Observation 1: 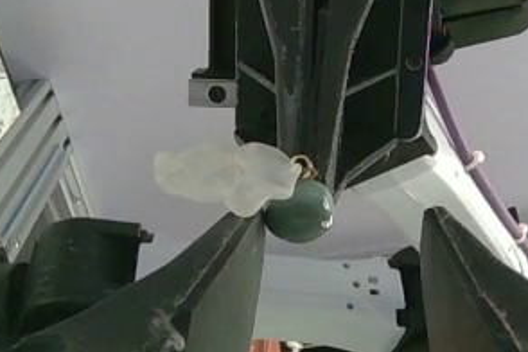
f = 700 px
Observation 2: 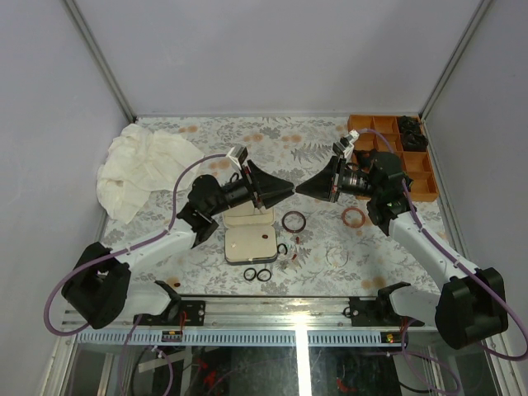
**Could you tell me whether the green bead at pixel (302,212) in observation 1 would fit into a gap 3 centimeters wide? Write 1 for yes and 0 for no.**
1

